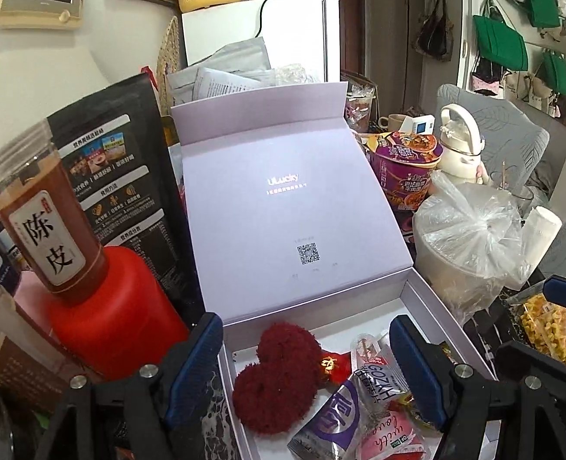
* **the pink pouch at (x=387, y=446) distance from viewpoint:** 6.4 inches
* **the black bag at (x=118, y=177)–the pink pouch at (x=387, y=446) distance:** 13.6 inches
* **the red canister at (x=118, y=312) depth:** 5.8 inches
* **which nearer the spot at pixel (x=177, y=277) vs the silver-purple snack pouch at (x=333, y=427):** the silver-purple snack pouch at (x=333, y=427)
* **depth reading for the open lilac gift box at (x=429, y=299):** 9.7 inches
